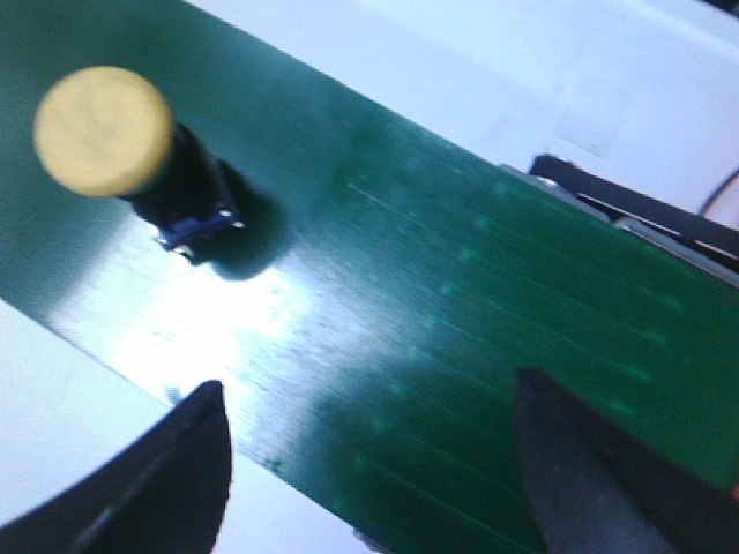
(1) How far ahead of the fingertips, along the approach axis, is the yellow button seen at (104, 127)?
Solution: 60 millimetres ahead.
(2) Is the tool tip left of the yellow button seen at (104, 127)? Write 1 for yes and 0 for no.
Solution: 0
